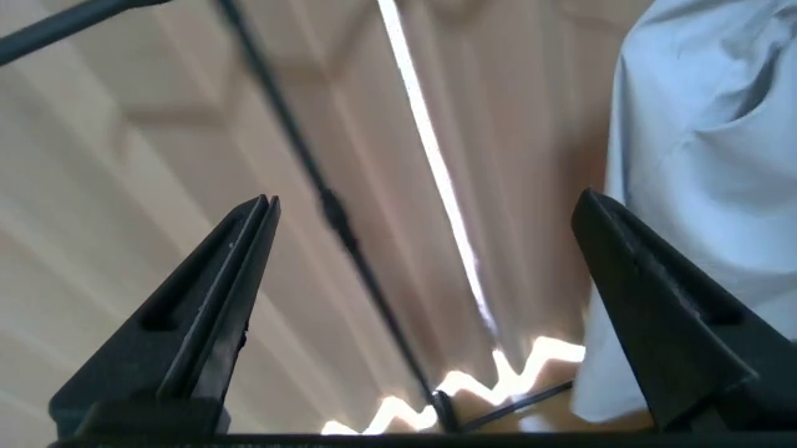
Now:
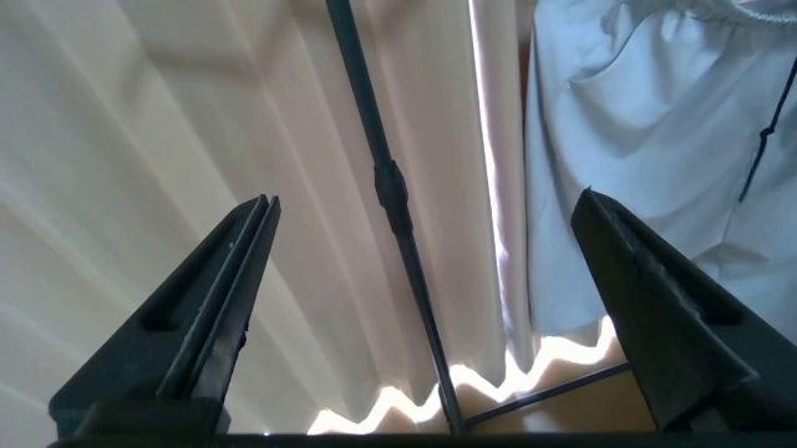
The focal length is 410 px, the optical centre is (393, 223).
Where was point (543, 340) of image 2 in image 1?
[534, 341]
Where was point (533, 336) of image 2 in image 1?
[522, 338]
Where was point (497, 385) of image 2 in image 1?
[491, 388]
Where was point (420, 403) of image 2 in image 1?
[419, 411]
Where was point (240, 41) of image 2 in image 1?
[206, 95]
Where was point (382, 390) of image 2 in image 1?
[384, 400]
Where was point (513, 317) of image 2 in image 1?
[497, 321]
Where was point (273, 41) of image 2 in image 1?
[233, 93]
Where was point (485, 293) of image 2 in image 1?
[464, 299]
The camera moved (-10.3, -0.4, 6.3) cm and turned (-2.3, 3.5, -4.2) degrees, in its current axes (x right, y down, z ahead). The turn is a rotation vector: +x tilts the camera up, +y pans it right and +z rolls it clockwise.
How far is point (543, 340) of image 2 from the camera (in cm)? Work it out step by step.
Match in image 1: (534, 341)
Lens distortion: small
With the camera's turn undone = (534, 341) rotated by (2.3, -3.5, 4.2) degrees = (497, 330)
Disparity in x = 497 − 543 = -46 px
Pixels from centre = 497 − 393 = 104 px
Depth = (focal length × move right − pixels from centre × move ahead) / disparity = (410 × (-10.3) − 104 × 6.3) / (-46) = (-4223 − 655.2) / (-46) = -4878.2 / (-46) = 106.0 cm
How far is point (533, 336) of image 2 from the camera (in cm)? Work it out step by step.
Match in image 1: (522, 338)
Lens distortion: small
With the camera's turn undone = (522, 338) rotated by (2.3, -3.5, 4.2) degrees = (486, 327)
Disparity in x = 486 − 533 = -47 px
Pixels from centre = 486 − 393 = 93 px
Depth = (focal length × move right − pixels from centre × move ahead) / disparity = (410 × (-10.3) − 93 × 6.3) / (-47) = (-4223 − 585.9) / (-47) = -4808.9 / (-47) = 102.3 cm
